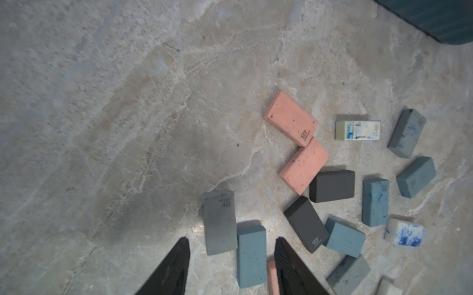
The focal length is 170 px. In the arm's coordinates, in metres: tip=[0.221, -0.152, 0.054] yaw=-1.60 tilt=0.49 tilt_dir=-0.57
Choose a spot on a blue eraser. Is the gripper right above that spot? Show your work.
Blue eraser: at (375, 217)
Where the gripper would land: (222, 217)
Error right in the image ≈ 0.160 m
Error up in the image ≈ -0.018 m
Image right, in the arm's axes = (cos(yaw), sin(yaw)) = (cos(-1.60), sin(-1.60)) = (-0.029, -1.000)
Image up, in the arm's axes = (-sin(yaw), cos(yaw)) = (1.000, -0.029)
Move = error right × image right + error up × image up = 0.160 × (-0.029, -1.000) + (-0.018) × (1.000, -0.029) = (-0.023, -0.159) m
Goal = tip + move = (0.221, -0.152) + (-0.023, -0.159) = (0.198, -0.311) m
Length of the move = √((-0.023)² + (-0.159)²) = 0.161 m
Lined up (within 0.02 m)? 0.161 ≥ 0.02, so no
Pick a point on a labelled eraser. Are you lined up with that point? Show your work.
Labelled eraser: at (286, 116)
Where the gripper would land: (222, 217)
Error right in the image ≈ 0.054 m
Error up in the image ≈ 0.075 m
Image right, in the arm's axes = (cos(yaw), sin(yaw)) = (cos(-1.60), sin(-1.60)) = (-0.029, -1.000)
Image up, in the arm's axes = (-sin(yaw), cos(yaw)) = (1.000, -0.029)
Move = error right × image right + error up × image up = 0.054 × (-0.029, -1.000) + 0.075 × (1.000, -0.029) = (0.073, -0.056) m
Goal = tip + move = (0.221, -0.152) + (0.073, -0.056) = (0.294, -0.208) m
Length of the move = √(0.073² + (-0.056)²) = 0.092 m
Lined up (within 0.02 m)? 0.092 ≥ 0.02, so no
